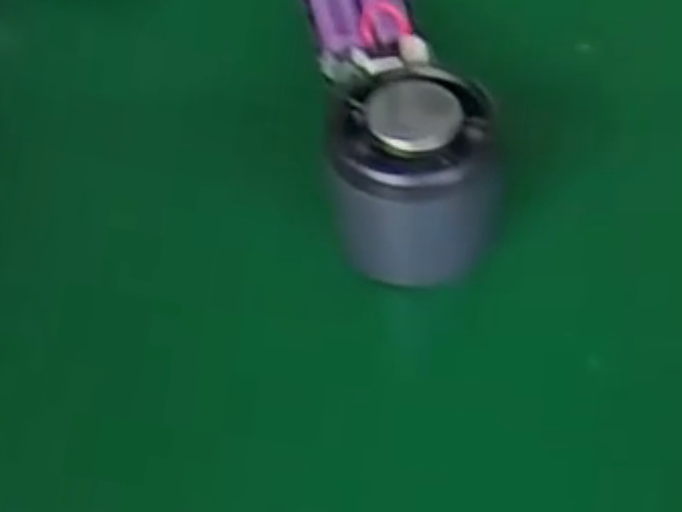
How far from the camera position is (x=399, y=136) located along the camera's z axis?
1.177 ft

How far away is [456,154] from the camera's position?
35.8 centimetres

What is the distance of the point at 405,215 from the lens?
36.8 centimetres

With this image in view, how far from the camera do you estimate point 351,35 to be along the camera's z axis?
16.86 inches

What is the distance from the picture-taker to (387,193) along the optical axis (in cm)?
36.2

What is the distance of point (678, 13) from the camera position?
27.44 inches

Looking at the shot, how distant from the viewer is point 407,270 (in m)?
0.381

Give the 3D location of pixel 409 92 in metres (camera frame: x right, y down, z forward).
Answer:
(0.022, -0.052, 0.364)

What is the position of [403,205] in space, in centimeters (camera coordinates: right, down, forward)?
(2.0, -1.6, 36.6)

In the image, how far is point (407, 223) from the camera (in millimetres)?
370

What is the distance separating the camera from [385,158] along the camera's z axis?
14.14 inches

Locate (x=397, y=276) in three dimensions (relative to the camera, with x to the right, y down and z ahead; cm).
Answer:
(1.9, 0.7, 38.3)
